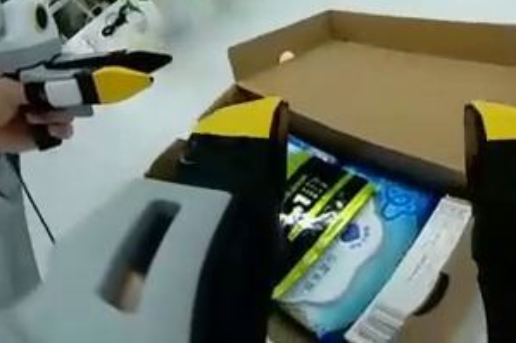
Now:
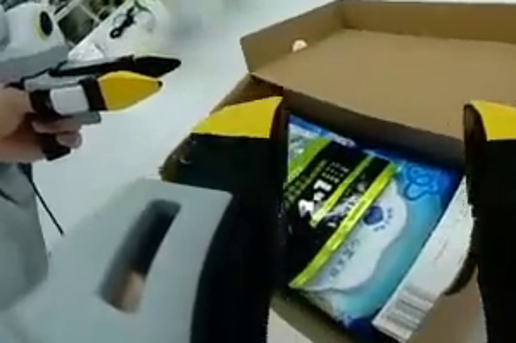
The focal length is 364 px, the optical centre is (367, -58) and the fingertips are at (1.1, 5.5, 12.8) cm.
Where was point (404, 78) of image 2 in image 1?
[388, 96]
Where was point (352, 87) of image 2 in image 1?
[337, 102]
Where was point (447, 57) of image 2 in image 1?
[433, 76]
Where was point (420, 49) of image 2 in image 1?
[406, 65]
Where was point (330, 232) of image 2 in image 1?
[307, 247]
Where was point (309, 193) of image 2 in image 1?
[289, 207]
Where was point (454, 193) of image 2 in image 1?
[431, 214]
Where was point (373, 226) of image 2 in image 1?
[349, 243]
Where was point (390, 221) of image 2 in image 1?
[367, 239]
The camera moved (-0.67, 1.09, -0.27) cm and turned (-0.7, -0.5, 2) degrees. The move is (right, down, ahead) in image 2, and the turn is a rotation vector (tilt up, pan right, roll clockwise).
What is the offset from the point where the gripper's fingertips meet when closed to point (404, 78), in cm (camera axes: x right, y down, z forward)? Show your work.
Same point in image 1: (388, 96)
Lens distortion: too large to triangulate
Depth ≈ 30.1 cm
Right of the camera ≈ 3.2 cm
Down from the camera ≈ 11.9 cm
Offset = (right, down, depth) - fingertips = (3.2, 11.9, 30.1) - (1.1, 5.5, 12.8) = (2.1, 6.4, 17.3) cm
Would closing now pinch that exact spot? no
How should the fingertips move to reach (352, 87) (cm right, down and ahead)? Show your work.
Same point in image 1: (337, 102)
Lens distortion: too large to triangulate
Depth ≈ 29.8 cm
Right of the camera ≈ -1.3 cm
Down from the camera ≈ 12.5 cm
Offset = (right, down, depth) - fingertips = (-1.3, 12.5, 29.8) - (1.1, 5.5, 12.8) = (-2.4, 7.0, 17.0) cm
Would closing now pinch that exact spot? no
